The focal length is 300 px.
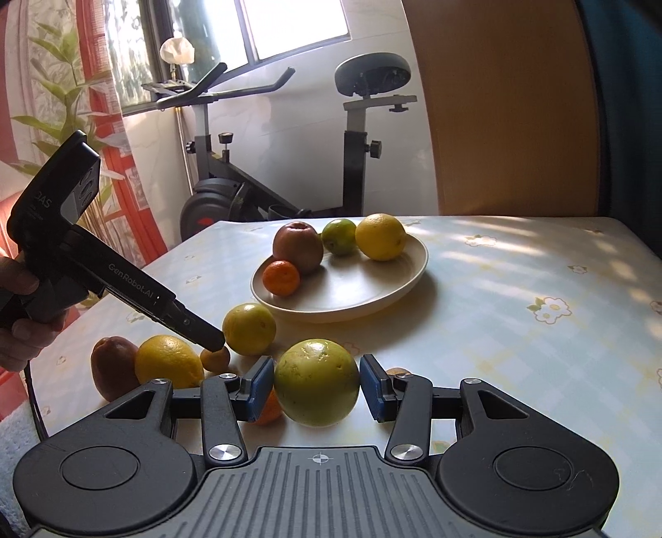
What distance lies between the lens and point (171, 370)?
215 millimetres

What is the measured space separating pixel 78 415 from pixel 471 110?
667 mm

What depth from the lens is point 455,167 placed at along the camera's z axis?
45.5cm

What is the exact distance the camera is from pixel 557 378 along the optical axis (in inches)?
6.48

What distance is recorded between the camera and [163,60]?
116.4 cm

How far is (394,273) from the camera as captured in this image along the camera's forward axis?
1.086 feet

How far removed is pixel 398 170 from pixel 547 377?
3.370 feet

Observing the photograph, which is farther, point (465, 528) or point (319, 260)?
point (319, 260)

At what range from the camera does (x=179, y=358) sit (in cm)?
22.2

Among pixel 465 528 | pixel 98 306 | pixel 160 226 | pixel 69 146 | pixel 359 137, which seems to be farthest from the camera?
pixel 160 226

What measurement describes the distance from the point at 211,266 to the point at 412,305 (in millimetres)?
334

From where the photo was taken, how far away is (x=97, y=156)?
16.4 centimetres

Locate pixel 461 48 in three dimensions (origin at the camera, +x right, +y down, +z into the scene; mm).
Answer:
(224, -377, 331)

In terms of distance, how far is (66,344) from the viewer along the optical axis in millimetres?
369

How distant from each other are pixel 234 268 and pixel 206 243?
18.5cm

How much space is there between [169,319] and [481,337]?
236mm

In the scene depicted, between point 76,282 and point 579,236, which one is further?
point 579,236

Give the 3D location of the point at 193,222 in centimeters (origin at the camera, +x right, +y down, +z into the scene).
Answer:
(-51.7, -28.2, 118.9)

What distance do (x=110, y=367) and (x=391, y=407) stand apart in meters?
0.240

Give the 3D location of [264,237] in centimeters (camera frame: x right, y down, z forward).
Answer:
(-9.7, -9.5, 54.7)

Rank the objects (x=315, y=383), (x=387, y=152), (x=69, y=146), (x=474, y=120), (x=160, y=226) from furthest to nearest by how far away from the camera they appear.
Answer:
1. (x=160, y=226)
2. (x=387, y=152)
3. (x=474, y=120)
4. (x=69, y=146)
5. (x=315, y=383)

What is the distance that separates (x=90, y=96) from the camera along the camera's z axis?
602 mm

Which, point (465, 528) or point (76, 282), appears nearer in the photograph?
point (465, 528)
